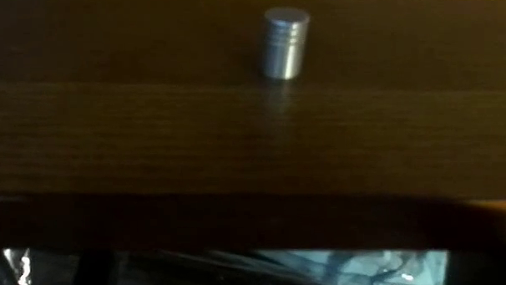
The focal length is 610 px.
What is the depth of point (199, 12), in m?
0.20
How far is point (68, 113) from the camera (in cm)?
15.2
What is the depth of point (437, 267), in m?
0.19
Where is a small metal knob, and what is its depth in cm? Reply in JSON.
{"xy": [287, 18], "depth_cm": 16.4}
